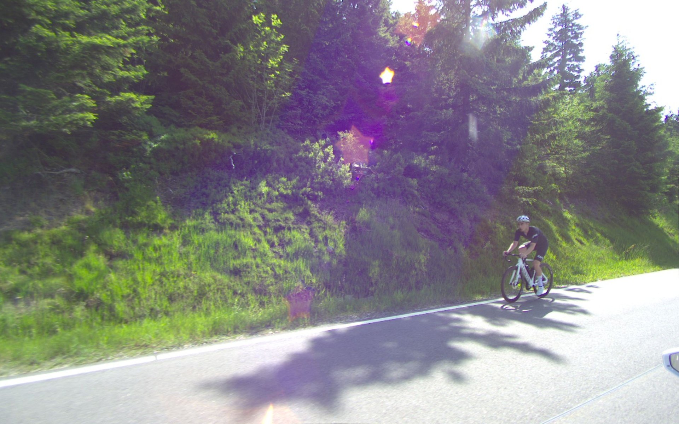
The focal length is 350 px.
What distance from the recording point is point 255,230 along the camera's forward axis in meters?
7.94

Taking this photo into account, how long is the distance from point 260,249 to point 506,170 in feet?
43.8

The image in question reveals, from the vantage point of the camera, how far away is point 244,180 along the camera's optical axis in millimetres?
8916

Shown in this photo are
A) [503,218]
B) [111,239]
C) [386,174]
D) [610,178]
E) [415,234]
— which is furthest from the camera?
[610,178]

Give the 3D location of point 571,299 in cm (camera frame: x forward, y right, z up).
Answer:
(665, 438, -156)

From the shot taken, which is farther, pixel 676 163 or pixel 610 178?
pixel 676 163

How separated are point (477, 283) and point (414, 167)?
6.19 meters

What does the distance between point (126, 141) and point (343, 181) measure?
5530 millimetres

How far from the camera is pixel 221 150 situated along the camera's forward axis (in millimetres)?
8937

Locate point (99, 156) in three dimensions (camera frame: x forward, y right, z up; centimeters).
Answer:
(786, -548, 126)

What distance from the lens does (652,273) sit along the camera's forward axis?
9884 millimetres

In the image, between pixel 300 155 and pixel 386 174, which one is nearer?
pixel 300 155

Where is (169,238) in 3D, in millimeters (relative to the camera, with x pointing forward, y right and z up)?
(6896, -3410, -449)

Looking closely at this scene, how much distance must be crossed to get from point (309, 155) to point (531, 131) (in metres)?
9.24

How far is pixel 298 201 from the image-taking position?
933cm

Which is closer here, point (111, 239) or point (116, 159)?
point (111, 239)

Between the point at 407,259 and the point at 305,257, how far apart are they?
9.18ft

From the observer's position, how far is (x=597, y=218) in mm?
17487

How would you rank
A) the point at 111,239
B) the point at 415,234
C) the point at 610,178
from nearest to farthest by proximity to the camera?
the point at 111,239 → the point at 415,234 → the point at 610,178

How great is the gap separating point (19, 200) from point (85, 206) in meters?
1.00

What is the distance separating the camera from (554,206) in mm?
16011

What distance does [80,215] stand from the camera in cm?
667

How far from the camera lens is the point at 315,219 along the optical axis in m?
8.95
